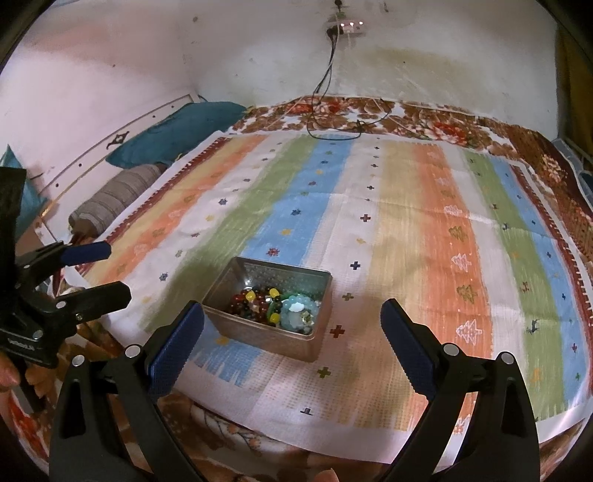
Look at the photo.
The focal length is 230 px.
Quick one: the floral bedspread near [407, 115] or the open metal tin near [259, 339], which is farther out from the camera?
the floral bedspread
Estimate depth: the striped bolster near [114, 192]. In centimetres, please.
about 60.4 centimetres
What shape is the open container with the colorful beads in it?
Rectangular
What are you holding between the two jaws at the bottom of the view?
Nothing, they are open and empty
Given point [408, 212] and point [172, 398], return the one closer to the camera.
point [172, 398]
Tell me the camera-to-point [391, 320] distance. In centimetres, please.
about 9.9 centimetres
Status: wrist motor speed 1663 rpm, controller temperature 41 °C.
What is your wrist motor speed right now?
My wrist motor speed is 1663 rpm.
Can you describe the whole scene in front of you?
A cloth with colorful stripes is spread over a brown floral cover, and an open container of beads and trinkets sits on it. Cushions lie to the left, and a pale wall with hanging cables is behind. Dark gripper jaws reach in from the bottom and left.
